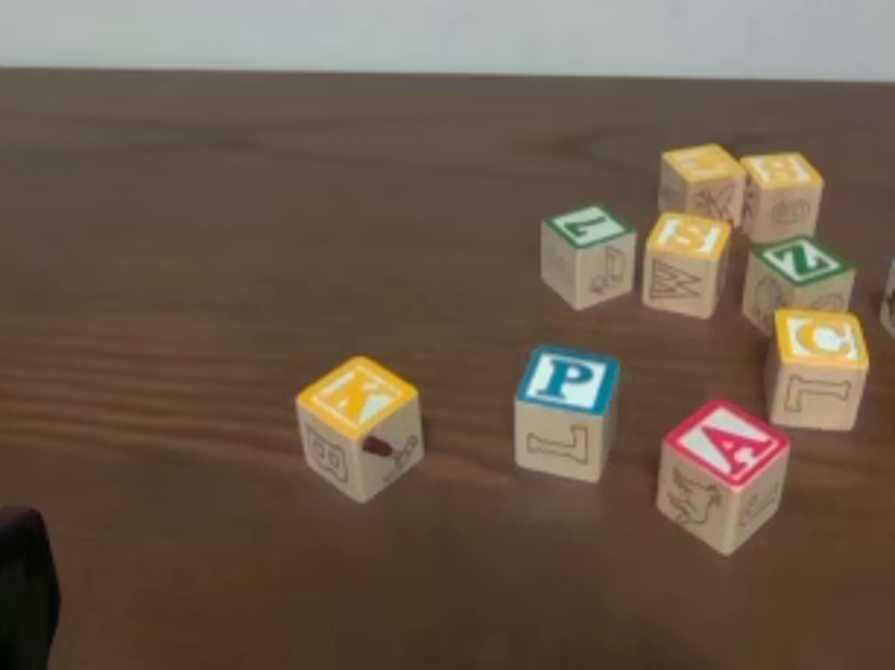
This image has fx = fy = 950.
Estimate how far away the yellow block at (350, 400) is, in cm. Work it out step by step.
Physical size: about 2.8 cm
Edges: (324, 420), (391, 372)
Size in the image = sqrt((391 - 324)^2 + (420 - 372)^2) = 82 px
Depth = focal length * physical size / size in the image = 950 * 2.8 / 82 = 32.4 cm
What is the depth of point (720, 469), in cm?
28.5
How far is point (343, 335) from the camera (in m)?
0.396
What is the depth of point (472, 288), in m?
0.420
